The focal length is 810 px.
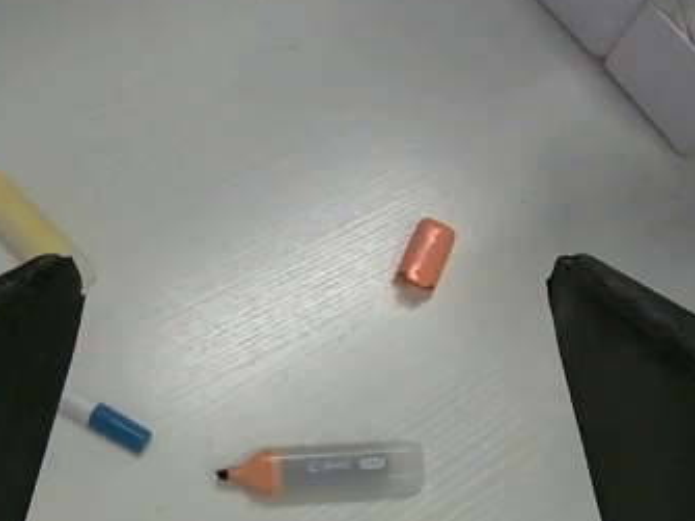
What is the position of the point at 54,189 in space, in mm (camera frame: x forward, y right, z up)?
(453, -165, 40)

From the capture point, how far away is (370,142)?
1.647 ft

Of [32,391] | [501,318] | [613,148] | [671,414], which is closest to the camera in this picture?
[671,414]

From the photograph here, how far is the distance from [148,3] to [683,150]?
36.7cm

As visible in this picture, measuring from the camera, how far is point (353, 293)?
0.459 metres

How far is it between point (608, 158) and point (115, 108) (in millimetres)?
315

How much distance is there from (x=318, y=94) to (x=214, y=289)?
14.7 centimetres

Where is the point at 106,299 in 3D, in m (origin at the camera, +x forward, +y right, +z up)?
(0.434, -0.128, -0.020)

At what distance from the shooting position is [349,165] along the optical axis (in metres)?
0.492

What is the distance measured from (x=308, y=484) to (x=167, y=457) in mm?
70

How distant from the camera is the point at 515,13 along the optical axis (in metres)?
0.566

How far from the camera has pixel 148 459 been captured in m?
0.406

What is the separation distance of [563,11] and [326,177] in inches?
8.69

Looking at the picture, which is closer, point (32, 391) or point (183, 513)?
point (32, 391)

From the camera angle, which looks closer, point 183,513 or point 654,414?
point 654,414

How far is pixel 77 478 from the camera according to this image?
1.302 feet

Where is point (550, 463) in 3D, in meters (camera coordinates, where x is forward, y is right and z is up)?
(0.440, 0.107, -0.106)

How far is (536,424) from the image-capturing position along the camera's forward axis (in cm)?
44.8

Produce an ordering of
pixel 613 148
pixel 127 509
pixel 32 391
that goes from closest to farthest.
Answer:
pixel 32 391 → pixel 127 509 → pixel 613 148

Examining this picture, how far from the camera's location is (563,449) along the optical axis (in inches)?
17.50

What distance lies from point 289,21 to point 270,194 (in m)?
0.132

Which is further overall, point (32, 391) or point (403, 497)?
point (403, 497)

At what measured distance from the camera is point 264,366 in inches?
17.10
